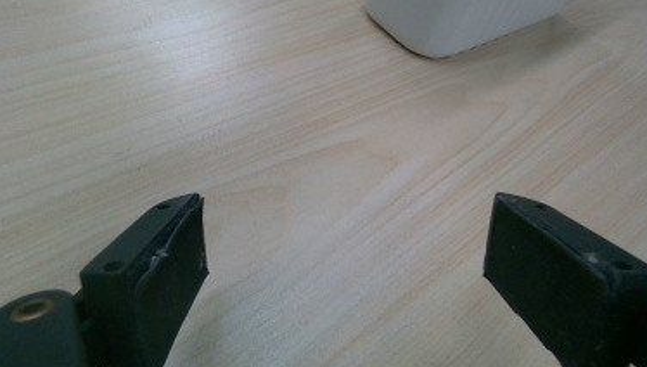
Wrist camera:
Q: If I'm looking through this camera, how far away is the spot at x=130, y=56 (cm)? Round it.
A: In camera coordinates, the spot at x=130, y=56 has a depth of 18 centimeters.
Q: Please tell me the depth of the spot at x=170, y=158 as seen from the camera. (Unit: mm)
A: From where the picture was taken, the spot at x=170, y=158 is about 152 millimeters away.
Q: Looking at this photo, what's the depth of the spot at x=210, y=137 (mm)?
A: The distance between the lens and the spot at x=210, y=137 is 162 millimeters.
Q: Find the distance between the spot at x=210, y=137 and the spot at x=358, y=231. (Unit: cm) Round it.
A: distance from the spot at x=210, y=137 to the spot at x=358, y=231 is roughly 8 centimeters
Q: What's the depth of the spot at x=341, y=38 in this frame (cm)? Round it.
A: The depth of the spot at x=341, y=38 is 22 centimeters.
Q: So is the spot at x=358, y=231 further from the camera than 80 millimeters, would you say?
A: yes
